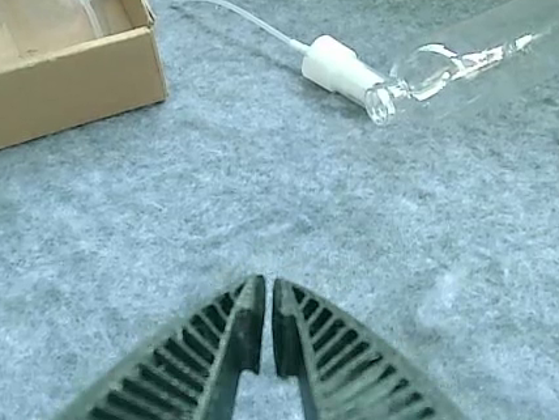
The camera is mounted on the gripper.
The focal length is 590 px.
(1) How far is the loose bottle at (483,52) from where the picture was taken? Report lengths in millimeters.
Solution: Somewhere near 297 mm.
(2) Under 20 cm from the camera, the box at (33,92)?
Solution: nope
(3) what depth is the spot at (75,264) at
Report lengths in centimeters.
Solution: Around 23.0 cm.
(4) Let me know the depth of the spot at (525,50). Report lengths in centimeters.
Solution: Estimated at 29.7 cm.
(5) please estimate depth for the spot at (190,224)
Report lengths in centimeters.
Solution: Estimated at 23.9 cm.
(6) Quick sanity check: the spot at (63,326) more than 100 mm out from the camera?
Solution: yep
